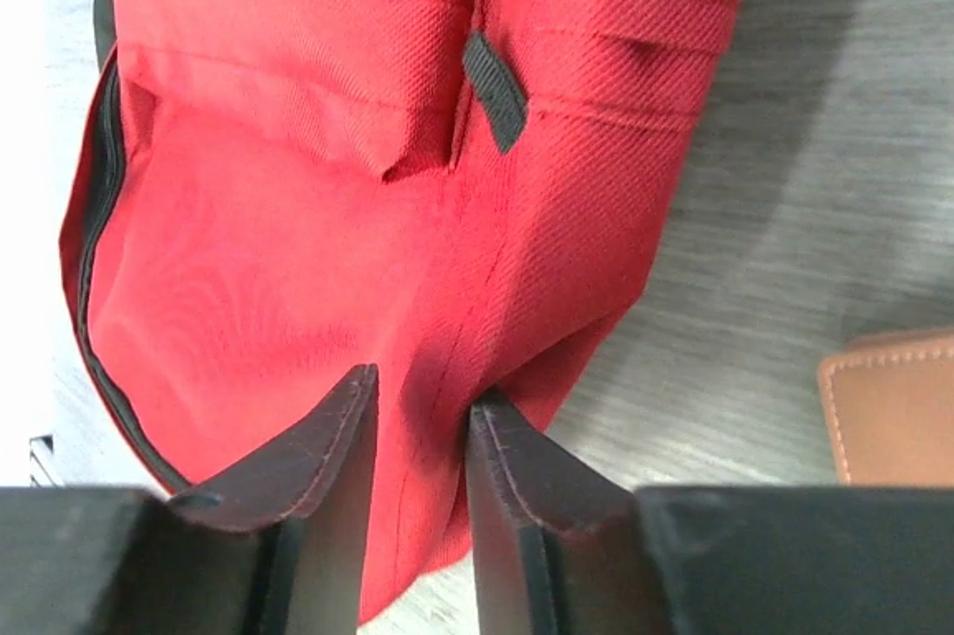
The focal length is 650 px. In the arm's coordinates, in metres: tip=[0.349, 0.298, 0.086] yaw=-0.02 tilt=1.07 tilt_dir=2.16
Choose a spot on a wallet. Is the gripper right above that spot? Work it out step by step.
Wallet: pixel (888, 391)
Where the gripper would land: (418, 381)
Offset right in the picture ≈ 0.081 m
Offset up in the picture ≈ 0.003 m
Picture right, in the arm's axes = (cos(yaw), sin(yaw)) = (cos(-0.02), sin(-0.02)) = (1.000, -0.020)
Picture up, in the arm's axes = (-sin(yaw), cos(yaw)) = (0.020, 1.000)
Move = offset right × picture right + offset up × picture up = 0.081 × (1.000, -0.020) + 0.003 × (0.020, 1.000) = (0.081, 0.001) m
Target = tip + move = (0.349, 0.298) + (0.081, 0.001) = (0.430, 0.299) m
Length of the move = √(0.081² + 0.001²) = 0.081 m
Lined up (within 0.02 m)? 0.081 ≥ 0.02, so no
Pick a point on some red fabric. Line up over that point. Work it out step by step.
Red fabric: pixel (323, 214)
Where the gripper would land: (418, 381)
Offset right in the picture ≈ -0.073 m
Offset up in the picture ≈ 0.043 m
Picture right, in the arm's axes = (cos(yaw), sin(yaw)) = (cos(-0.02), sin(-0.02)) = (1.000, -0.020)
Picture up, in the arm's axes = (-sin(yaw), cos(yaw)) = (0.020, 1.000)
Move = offset right × picture right + offset up × picture up = -0.073 × (1.000, -0.020) + 0.043 × (0.020, 1.000) = (-0.072, 0.044) m
Target = tip + move = (0.349, 0.298) + (-0.072, 0.044) = (0.277, 0.342) m
Length of the move = √((-0.072)² + 0.044²) = 0.084 m
Lined up to begin with (within 0.02 m)? 0.084 ≥ 0.02, so no
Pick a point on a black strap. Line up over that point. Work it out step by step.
Black strap: pixel (496, 88)
Where the gripper would land: (418, 381)
Offset right in the picture ≈ 0.016 m
Offset up in the picture ≈ 0.064 m
Picture right, in the arm's axes = (cos(yaw), sin(yaw)) = (cos(-0.02), sin(-0.02)) = (1.000, -0.020)
Picture up, in the arm's axes = (-sin(yaw), cos(yaw)) = (0.020, 1.000)
Move = offset right × picture right + offset up × picture up = 0.016 × (1.000, -0.020) + 0.064 × (0.020, 1.000) = (0.017, 0.064) m
Target = tip + move = (0.349, 0.298) + (0.017, 0.064) = (0.366, 0.362) m
Length of the move = √(0.017² + 0.064²) = 0.066 m
Lined up to begin with (within 0.02 m)? 0.066 ≥ 0.02, so no
